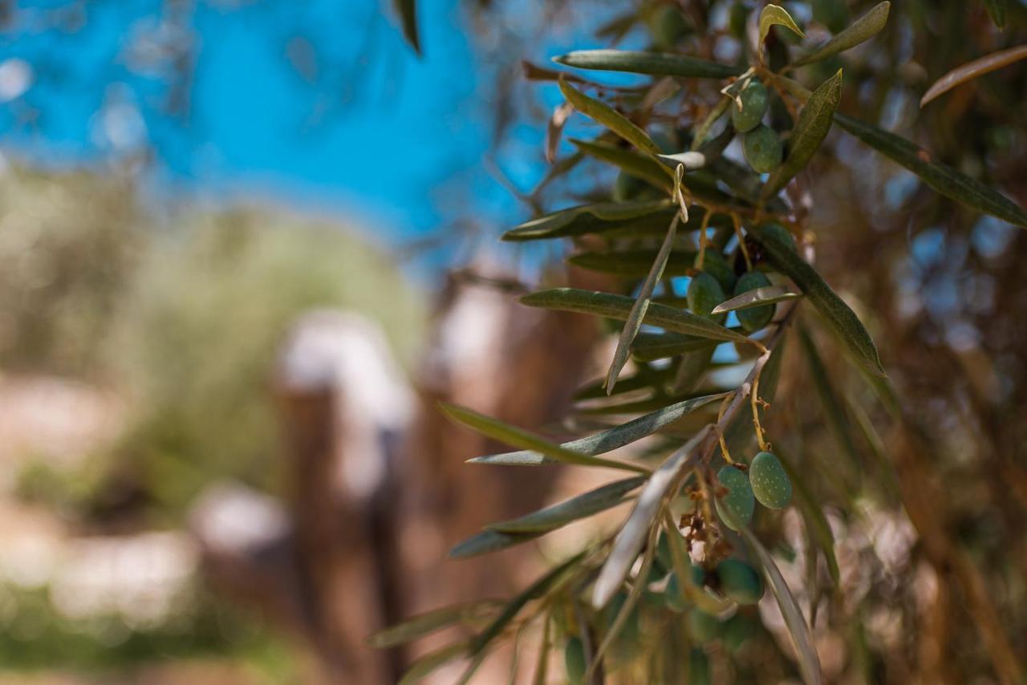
Distance between the olive fruit cluster at <754, 127> and the unripe green olive at <736, 497> please
Report lengths in centimeters.
10 cm
Any idea how far the surface at <769, 208> is from the olive leaf at <607, 435>, in centimeters?
9 cm
What's the depth to the olive fruit cluster at <754, 127>, in centimeters?
35 cm
which is nearer, the surface at <725, 183> or the unripe green olive at <736, 497>
the unripe green olive at <736, 497>
What's the camera's distance to the olive leaf at <607, 435>, in centimeters?
33 cm
